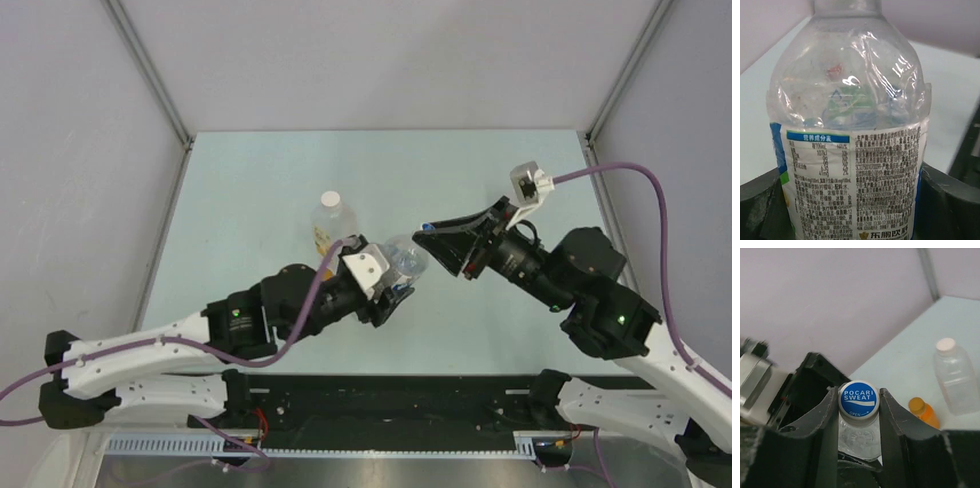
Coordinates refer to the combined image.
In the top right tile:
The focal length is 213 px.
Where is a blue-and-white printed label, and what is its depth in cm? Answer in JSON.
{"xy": [850, 160], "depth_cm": 7.9}
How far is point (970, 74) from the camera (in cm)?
58.3
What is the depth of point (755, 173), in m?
0.51
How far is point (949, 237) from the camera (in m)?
0.07
